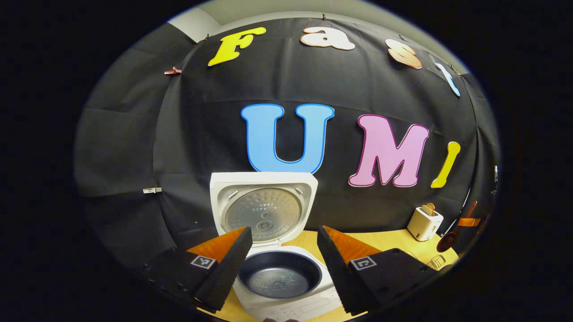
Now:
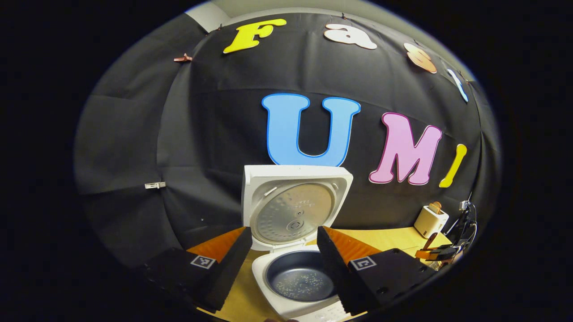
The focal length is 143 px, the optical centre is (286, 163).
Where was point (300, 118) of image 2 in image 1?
[276, 127]
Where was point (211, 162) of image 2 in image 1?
[202, 169]
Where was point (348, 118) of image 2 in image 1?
[322, 124]
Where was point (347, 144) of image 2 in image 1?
[322, 149]
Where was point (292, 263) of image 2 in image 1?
[266, 263]
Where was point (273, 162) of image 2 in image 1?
[254, 168]
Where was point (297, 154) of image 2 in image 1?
[275, 160]
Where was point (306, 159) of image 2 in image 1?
[283, 165]
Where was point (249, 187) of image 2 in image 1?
[213, 191]
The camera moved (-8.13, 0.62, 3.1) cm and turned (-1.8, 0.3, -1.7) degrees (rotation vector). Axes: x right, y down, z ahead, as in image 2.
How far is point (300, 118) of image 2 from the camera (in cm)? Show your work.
Match in image 1: (276, 127)
Lens distortion: too large to triangulate
Estimated depth ≈ 46.0 cm
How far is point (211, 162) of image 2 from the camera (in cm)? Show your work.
Match in image 1: (202, 169)
Lens distortion: too large to triangulate
Estimated depth ≈ 59.2 cm
